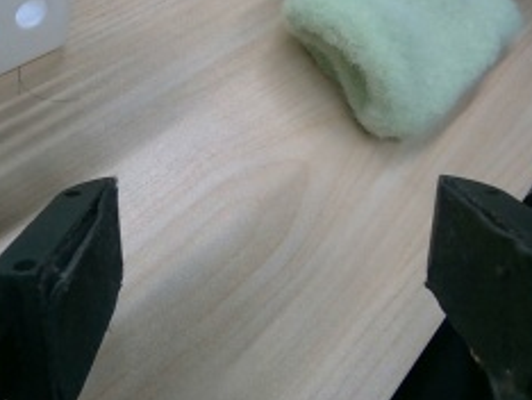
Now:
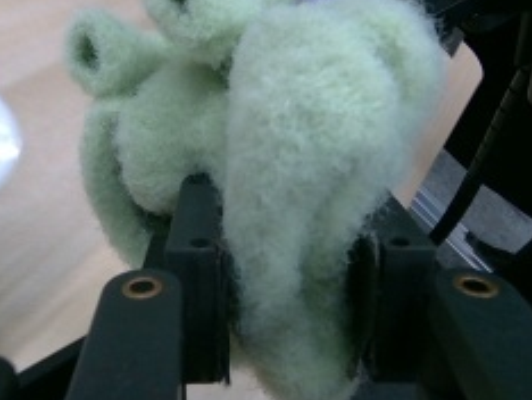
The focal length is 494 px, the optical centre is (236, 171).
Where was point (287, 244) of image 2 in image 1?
out of view
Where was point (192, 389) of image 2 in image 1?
[340, 234]
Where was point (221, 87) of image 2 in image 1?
out of view
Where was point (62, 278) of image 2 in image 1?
[175, 93]
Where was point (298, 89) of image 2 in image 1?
out of view
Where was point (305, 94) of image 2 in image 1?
out of view
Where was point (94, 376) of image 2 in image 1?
on the gripper
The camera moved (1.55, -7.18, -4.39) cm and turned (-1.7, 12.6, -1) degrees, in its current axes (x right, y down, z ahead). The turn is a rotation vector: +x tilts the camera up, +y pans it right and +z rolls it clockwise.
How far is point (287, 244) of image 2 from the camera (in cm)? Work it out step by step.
Same point in image 1: out of view, so can't triangulate
Depth by eye ≈ 7.0 cm
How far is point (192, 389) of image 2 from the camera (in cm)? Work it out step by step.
Same point in image 1: (340, 234)
Lens distortion: small
With the camera's turn undone = (340, 234) rotated by (1.7, -12.6, 1) degrees = (229, 219)
Parallax in y = 219 − 389 = -170 px
Pixels from centre = 219 − 171 = 48 px
Depth = (focal length × move down − pixels from centre × move ahead) / parallax = (494 × (-7.18) − 48 × (-4.39)) / (-170) = (-3546.92 − (-210.72)) / (-170) = -3336.2 / (-170) = 19.6 cm
